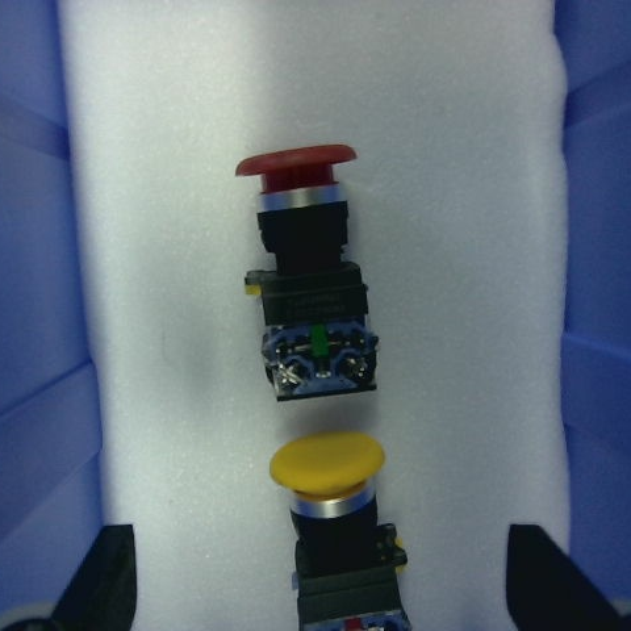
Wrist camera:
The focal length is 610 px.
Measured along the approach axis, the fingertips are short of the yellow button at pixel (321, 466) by 3.9 centimetres.
